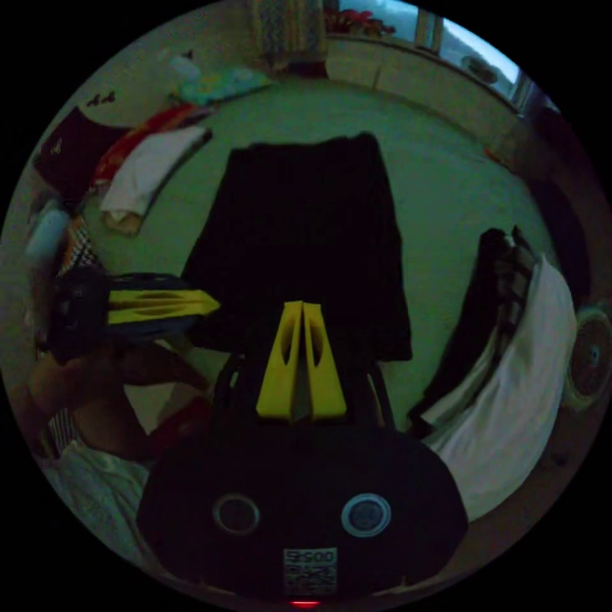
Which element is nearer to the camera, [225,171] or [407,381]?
[407,381]

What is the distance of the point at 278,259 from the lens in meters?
0.28

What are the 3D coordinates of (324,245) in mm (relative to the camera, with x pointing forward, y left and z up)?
(278, -27, 106)

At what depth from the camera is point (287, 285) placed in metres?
0.27

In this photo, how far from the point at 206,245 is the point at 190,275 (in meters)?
0.07

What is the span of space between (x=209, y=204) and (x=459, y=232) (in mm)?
560

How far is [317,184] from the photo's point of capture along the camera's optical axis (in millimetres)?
296

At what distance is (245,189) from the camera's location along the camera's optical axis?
0.31 metres

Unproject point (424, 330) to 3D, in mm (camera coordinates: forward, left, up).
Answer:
(252, -189, -32)

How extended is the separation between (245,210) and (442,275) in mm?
385

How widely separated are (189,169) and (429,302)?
70.9 centimetres

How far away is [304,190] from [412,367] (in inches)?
14.24

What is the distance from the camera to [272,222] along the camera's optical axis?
0.29m

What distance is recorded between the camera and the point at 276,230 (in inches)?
11.35

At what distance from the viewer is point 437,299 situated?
0.26m

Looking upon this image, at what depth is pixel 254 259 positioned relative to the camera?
284mm

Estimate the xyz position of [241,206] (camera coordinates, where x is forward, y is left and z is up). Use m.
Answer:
(0.303, 0.129, 0.205)

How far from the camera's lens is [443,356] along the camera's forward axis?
9.50 inches

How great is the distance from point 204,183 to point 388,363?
56.5 centimetres
